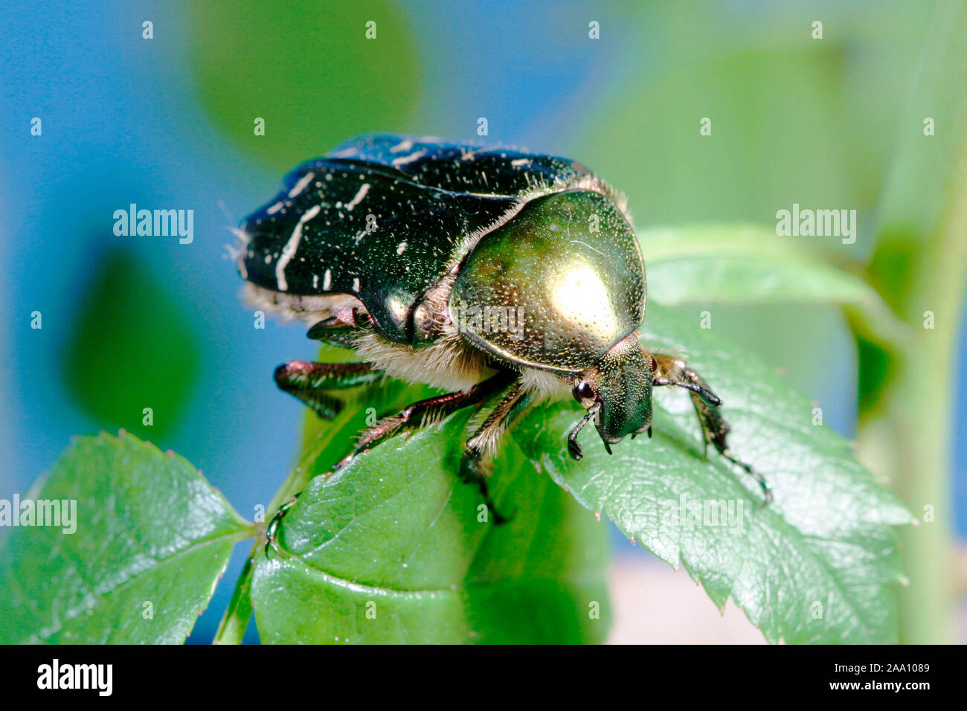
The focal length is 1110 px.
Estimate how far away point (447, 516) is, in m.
0.034
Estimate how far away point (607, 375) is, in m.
0.036
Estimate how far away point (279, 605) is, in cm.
3.2
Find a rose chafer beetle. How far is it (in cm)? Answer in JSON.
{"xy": [466, 289], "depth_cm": 3.7}
